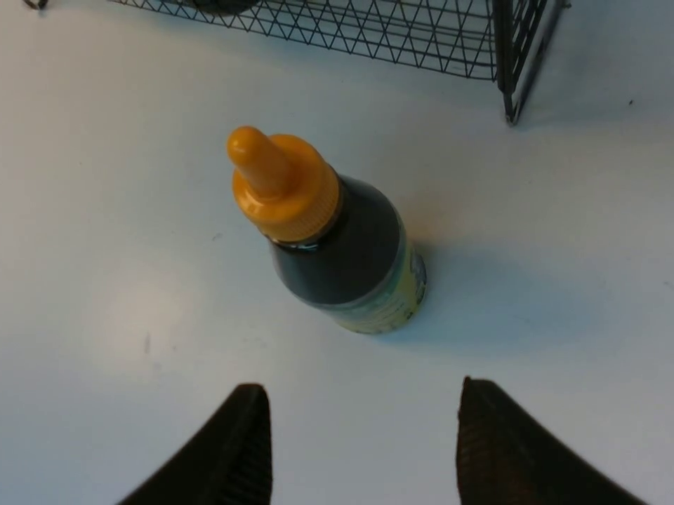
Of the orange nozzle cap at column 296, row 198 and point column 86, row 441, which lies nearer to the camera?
The orange nozzle cap at column 296, row 198
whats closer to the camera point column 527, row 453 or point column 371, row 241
Point column 527, row 453
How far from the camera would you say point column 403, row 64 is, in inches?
About 16.0 inches
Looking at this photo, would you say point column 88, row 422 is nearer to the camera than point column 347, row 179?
No
